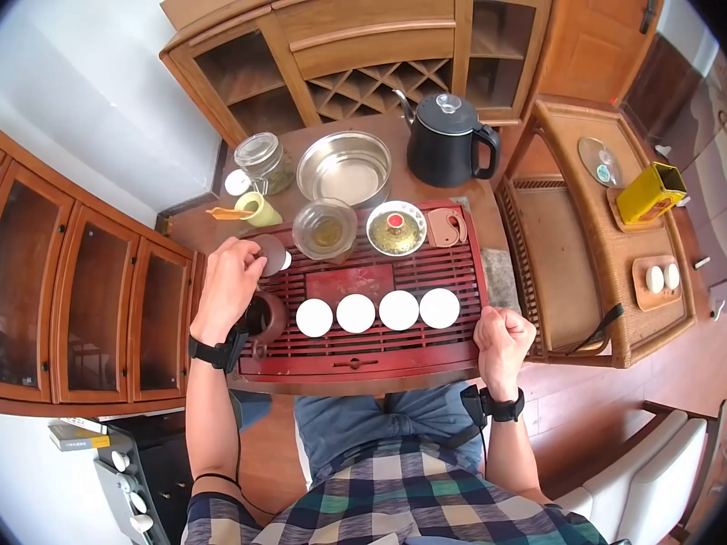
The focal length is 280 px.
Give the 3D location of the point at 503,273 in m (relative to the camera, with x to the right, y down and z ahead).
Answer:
(0.239, 0.002, 0.436)

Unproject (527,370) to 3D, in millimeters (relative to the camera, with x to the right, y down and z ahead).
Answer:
(677, 403, 964)

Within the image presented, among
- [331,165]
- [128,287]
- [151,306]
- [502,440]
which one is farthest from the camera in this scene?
[151,306]

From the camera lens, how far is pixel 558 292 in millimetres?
805

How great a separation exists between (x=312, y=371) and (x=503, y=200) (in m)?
0.93

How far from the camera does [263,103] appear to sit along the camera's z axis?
124.2 cm

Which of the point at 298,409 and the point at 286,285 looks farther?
the point at 298,409

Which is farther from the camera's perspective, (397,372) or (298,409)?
(298,409)

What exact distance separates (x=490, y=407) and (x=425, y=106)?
0.48m

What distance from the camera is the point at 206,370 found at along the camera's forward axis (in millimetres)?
288

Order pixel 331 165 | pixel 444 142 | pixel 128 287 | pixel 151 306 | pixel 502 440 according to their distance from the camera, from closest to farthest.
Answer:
pixel 502 440, pixel 444 142, pixel 331 165, pixel 128 287, pixel 151 306

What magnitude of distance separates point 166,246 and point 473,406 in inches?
47.31

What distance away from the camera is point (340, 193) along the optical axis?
509 millimetres

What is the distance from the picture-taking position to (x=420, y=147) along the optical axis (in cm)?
48.0

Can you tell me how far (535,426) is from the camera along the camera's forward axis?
0.85 meters

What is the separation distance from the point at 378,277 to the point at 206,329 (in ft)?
0.86

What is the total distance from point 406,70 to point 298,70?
48.3cm

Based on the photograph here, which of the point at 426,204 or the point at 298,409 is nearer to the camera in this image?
the point at 426,204

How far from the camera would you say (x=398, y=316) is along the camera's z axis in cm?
37.3

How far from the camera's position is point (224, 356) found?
307 millimetres

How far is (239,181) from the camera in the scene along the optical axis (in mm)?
556

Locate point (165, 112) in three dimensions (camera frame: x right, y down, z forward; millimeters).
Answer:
(-805, -657, 796)

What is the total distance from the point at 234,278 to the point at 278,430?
3.224 feet
